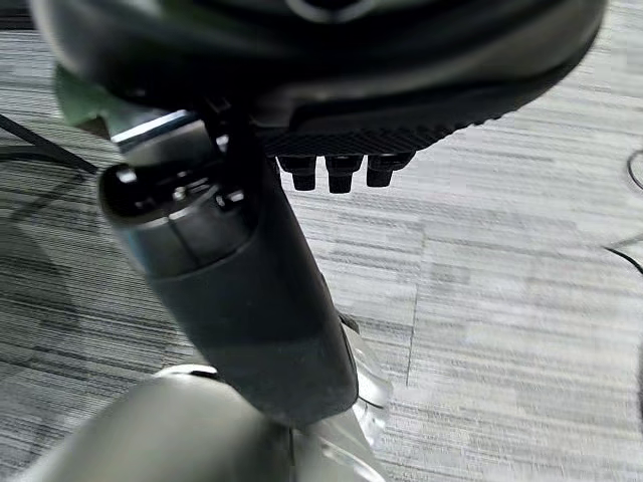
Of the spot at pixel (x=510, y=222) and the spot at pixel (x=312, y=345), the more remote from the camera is the spot at pixel (x=510, y=222).
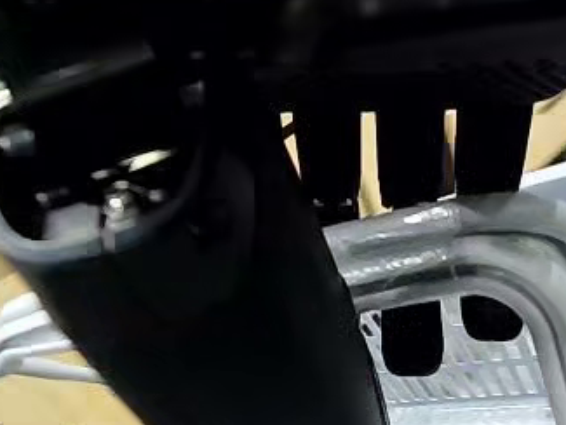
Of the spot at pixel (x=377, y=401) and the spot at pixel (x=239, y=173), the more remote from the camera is the spot at pixel (x=377, y=401).
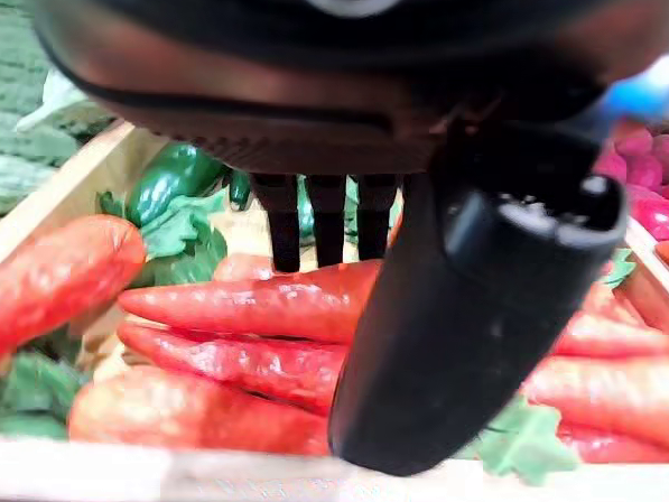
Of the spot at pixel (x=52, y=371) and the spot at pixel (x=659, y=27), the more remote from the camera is the spot at pixel (x=52, y=371).
